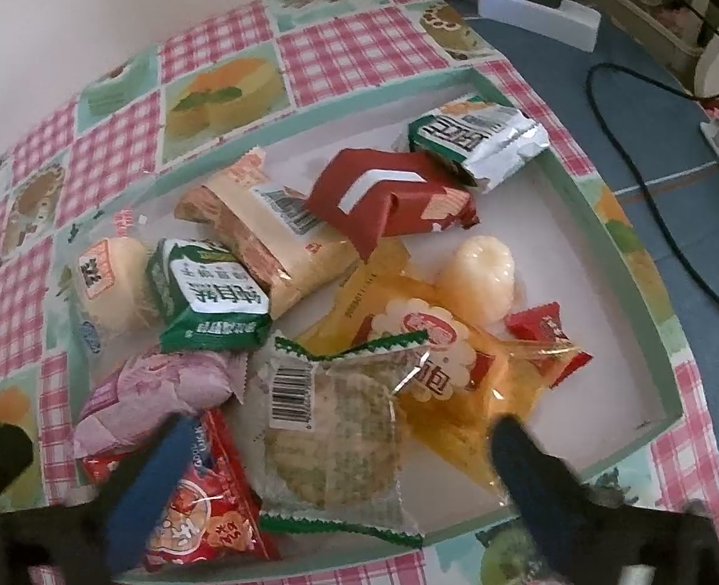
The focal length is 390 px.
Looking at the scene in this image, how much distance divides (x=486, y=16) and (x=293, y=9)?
188 mm

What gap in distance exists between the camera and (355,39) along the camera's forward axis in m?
0.284

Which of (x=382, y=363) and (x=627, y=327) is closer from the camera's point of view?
(x=382, y=363)

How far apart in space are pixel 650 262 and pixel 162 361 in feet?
0.833

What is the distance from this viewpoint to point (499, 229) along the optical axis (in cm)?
19.1

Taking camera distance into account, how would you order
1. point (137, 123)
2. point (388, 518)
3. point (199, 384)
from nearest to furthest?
point (388, 518)
point (199, 384)
point (137, 123)

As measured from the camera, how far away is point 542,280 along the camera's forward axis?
0.177 metres

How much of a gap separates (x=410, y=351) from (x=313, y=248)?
0.241ft

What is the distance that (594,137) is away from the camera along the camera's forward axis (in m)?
0.209

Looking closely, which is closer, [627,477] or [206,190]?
[627,477]

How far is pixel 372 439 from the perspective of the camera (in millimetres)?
118

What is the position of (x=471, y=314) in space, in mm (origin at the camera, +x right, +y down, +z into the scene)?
(45, 8, 150)

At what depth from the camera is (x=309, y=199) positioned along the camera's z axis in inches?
6.86

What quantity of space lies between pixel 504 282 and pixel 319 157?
141 millimetres

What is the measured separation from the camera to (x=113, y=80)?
31.8cm

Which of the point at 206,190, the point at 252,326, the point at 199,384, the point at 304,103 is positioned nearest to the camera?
the point at 199,384

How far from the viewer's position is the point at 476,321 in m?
0.150

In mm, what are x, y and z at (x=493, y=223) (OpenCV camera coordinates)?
(71, -37, 193)

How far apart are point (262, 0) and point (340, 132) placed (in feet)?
0.830

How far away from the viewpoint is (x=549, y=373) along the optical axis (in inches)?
5.21

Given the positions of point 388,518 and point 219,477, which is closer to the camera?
point 388,518

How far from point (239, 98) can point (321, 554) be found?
0.316 meters

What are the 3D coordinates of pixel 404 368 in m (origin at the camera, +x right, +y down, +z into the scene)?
(0.015, 0.025, 0.126)
